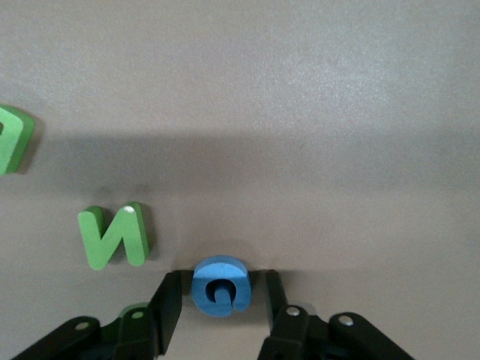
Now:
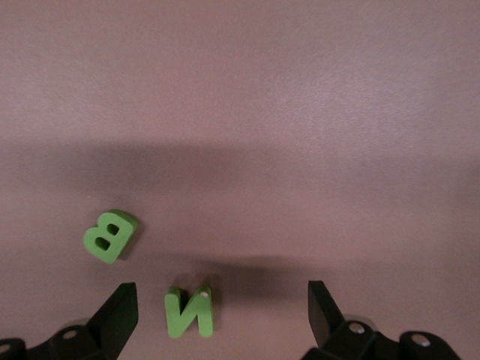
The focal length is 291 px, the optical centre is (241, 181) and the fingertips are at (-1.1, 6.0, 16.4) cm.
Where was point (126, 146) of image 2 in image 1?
out of view
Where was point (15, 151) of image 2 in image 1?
out of view
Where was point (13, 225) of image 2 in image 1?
out of view
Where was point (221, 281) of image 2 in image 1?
[154, 197]
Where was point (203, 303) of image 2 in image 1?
[129, 220]
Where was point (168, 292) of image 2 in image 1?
[83, 210]
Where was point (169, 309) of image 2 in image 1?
[84, 232]
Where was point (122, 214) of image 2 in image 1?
[8, 108]
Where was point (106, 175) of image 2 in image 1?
out of view
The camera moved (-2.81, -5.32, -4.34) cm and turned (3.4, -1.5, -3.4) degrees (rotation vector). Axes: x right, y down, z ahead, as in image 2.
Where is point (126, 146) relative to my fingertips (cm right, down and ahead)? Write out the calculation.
Same point in image 1: out of view, so can't triangulate
Depth by eye: about 17.9 cm
Right of the camera = (x - centre x) * depth / focal length = (126 - 241) * 17.9 / 291 = -7.1 cm
Down from the camera = (y - centre y) * depth / focal length = (146 - 181) * 17.9 / 291 = -2.2 cm
Offset = (right, down, depth) - fingertips = (-7.1, -2.2, 17.9) - (-1.1, 6.0, 16.4) = (-6.0, -8.2, 1.5) cm
Would the fingertips close on that exact spot? no
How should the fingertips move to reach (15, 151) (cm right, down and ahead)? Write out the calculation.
Same point in image 1: out of view, so can't triangulate
Depth by eye: about 18.1 cm
Right of the camera: about -14.3 cm
Down from the camera: about -1.9 cm
Offset = (right, down, depth) - fingertips = (-14.3, -1.9, 18.1) - (-1.1, 6.0, 16.4) = (-13.2, -7.9, 1.7) cm
Would the fingertips close on that exact spot? no
